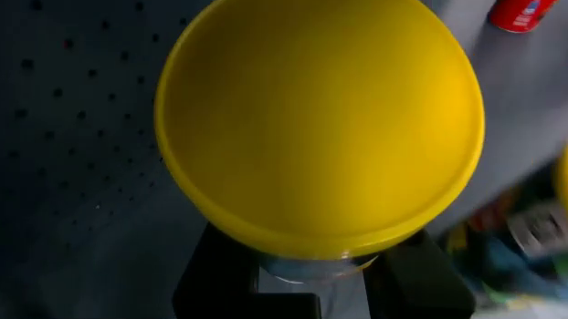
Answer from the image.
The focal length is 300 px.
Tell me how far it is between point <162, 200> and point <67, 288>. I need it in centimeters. Looks like 12.5 cm.
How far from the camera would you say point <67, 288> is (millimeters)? 302 mm.
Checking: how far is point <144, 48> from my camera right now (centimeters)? Close to 24.7 cm.
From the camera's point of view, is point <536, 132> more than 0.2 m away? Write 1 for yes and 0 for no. 1
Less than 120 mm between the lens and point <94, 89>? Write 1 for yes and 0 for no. 0
